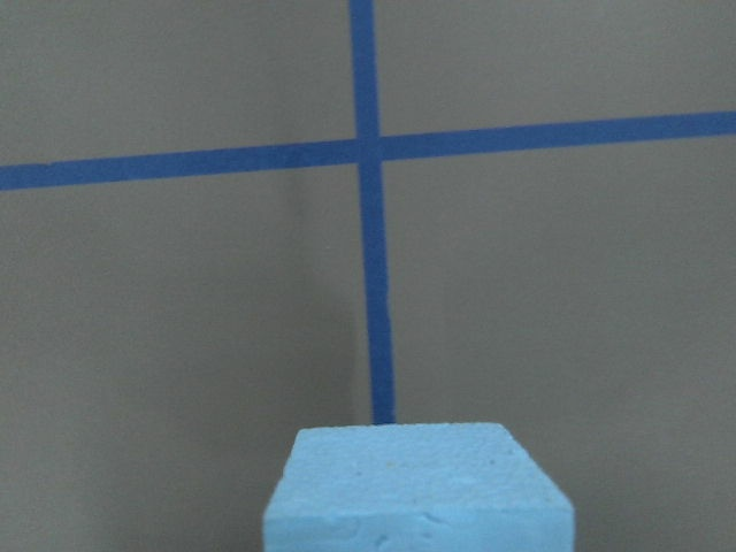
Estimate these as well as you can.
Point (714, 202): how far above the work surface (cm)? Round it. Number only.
0
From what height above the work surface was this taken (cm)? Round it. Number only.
22
